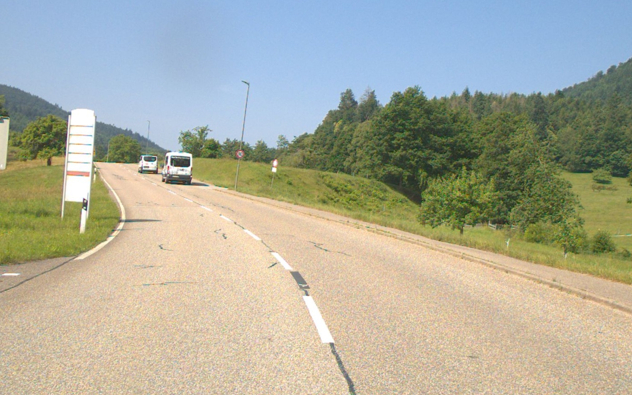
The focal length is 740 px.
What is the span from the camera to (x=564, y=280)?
1167 cm

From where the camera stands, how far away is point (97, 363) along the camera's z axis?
6.36m

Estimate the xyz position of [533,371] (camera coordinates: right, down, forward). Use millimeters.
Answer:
(1870, 1426, 6364)

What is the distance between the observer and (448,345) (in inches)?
290

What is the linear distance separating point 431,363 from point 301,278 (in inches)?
214

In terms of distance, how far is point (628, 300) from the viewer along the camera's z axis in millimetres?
9810

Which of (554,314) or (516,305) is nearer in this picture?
(554,314)

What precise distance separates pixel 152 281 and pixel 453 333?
18.0ft

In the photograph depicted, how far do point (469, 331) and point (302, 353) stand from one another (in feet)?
6.99

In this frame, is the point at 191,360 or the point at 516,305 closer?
the point at 191,360

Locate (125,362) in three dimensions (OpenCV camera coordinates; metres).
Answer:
(-1.66, 1.38, 6.47)

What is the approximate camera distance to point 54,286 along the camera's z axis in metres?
10.9

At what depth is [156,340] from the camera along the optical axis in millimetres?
7467

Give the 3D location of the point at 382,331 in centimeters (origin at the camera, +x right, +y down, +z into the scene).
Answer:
(73, 139, 807)

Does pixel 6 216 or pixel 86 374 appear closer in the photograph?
pixel 86 374

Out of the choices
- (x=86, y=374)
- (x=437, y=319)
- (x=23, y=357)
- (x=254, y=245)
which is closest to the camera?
(x=86, y=374)

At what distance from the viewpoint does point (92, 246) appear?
1681 cm

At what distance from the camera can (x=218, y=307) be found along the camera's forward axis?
9323 mm

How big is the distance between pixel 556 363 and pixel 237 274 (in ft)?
22.6

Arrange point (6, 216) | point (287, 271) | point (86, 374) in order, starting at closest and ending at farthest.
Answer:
1. point (86, 374)
2. point (287, 271)
3. point (6, 216)

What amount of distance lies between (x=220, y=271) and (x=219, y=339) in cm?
554

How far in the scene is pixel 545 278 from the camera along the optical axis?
12.1m

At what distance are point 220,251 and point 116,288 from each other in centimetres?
559
